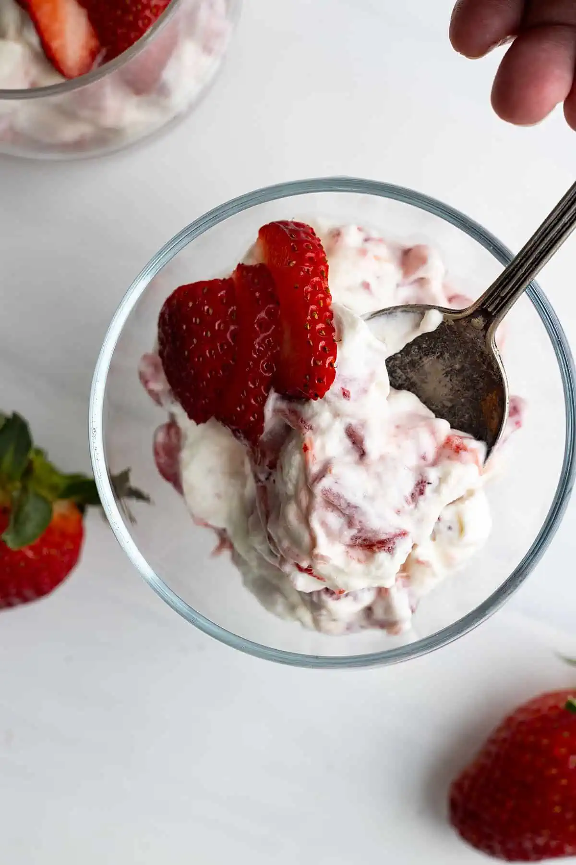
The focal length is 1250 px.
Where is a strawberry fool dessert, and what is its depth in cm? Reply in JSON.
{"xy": [318, 429], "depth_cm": 22.9}
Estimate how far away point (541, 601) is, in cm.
29.2
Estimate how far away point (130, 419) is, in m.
0.27
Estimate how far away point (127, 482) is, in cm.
26.5
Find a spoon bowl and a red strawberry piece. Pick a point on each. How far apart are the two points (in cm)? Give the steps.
Spoon bowl: pixel (450, 367), depth: about 24.3 cm
Red strawberry piece: pixel (252, 353), depth: about 23.2 cm
Gap across the image: about 3.8 cm
Depth gap = 24.3 - 23.2 = 1.1 cm
Straight-line distance = sqrt(gap across the image^2 + depth gap^2) = sqrt(3.8^2 + 1.1^2) = 4.0 cm
